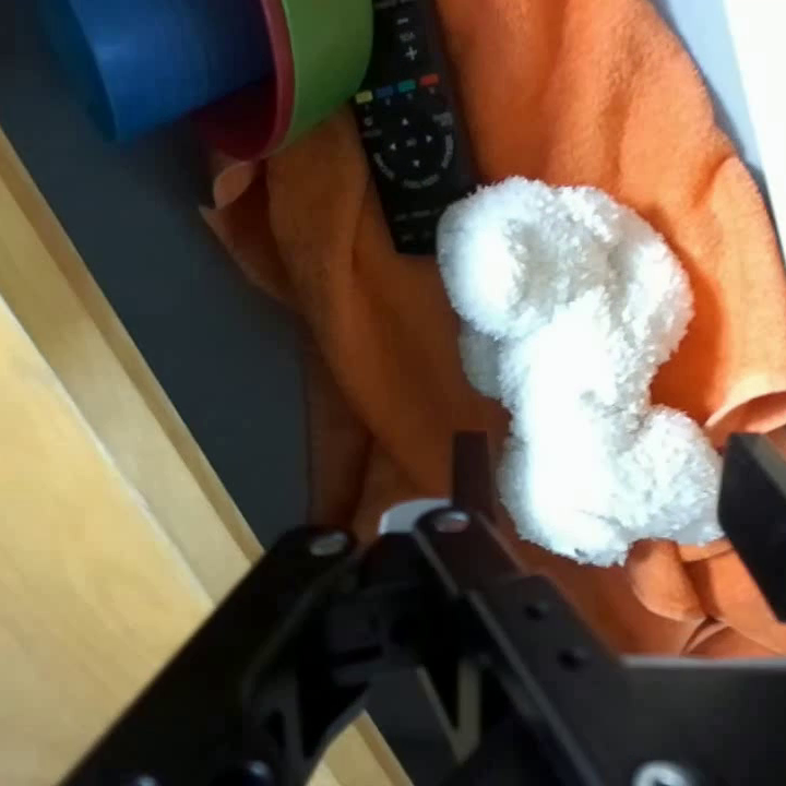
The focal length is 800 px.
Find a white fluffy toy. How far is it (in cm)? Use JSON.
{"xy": [572, 361], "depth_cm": 32.5}
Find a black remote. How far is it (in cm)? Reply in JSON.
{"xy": [414, 142], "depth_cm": 35.8}
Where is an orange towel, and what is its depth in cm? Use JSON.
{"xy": [594, 88], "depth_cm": 34.3}
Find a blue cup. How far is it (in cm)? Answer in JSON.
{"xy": [173, 55], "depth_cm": 29.9}
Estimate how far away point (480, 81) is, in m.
0.35
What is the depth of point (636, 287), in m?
0.34
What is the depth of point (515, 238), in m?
0.31
